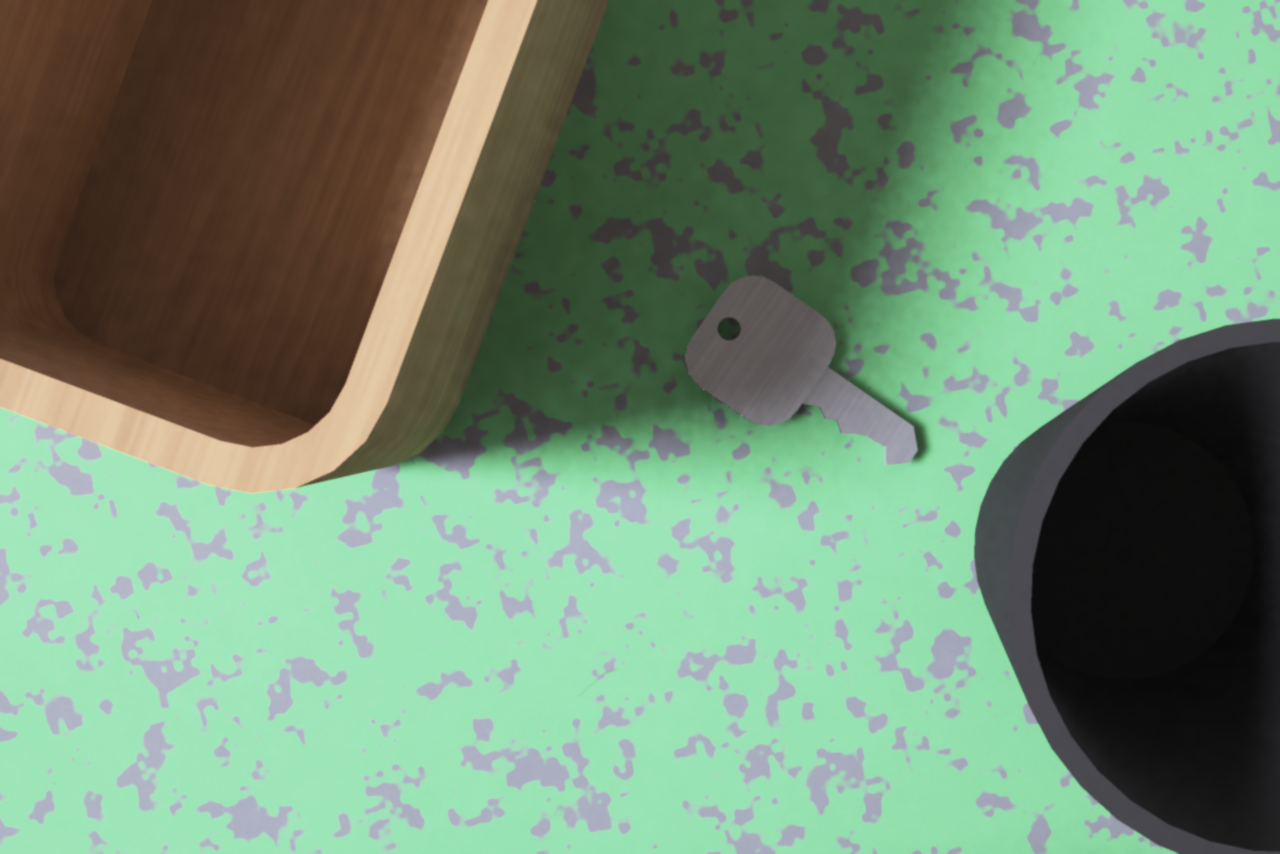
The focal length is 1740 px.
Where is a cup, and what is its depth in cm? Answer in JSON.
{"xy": [1153, 589], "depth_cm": 29.8}
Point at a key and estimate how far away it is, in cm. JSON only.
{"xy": [786, 367], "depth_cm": 29.8}
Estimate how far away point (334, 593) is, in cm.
30.2
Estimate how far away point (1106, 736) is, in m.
0.257
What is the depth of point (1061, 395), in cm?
30.2
